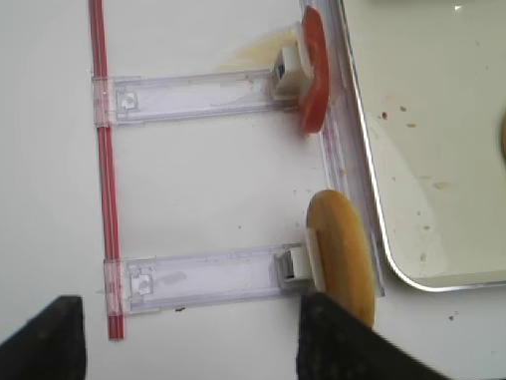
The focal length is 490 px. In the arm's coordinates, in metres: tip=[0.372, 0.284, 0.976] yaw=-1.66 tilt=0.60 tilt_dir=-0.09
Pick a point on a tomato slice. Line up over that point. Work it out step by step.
Tomato slice: pixel (313, 105)
Spot straight below the gripper: (187, 328)
Offset right in the image ≈ 0.082 m
Offset up in the image ≈ 0.140 m
Image right, in the arm's axes = (cos(yaw), sin(yaw)) = (cos(-1.66), sin(-1.66)) = (-0.089, -0.996)
Image up, in the arm's axes = (-sin(yaw), cos(yaw)) = (0.996, -0.089)
Move = offset right × image right + offset up × image up = 0.082 × (-0.089, -0.996) + 0.140 × (0.996, -0.089) = (0.132, -0.094) m
Goal = tip + move = (0.372, 0.284) + (0.132, -0.094) = (0.504, 0.190) m
Distance to move = √(0.132² + (-0.094)²) = 0.162 m
Lined up already (within 0.02 m)? 0.162 ≥ 0.02, so no
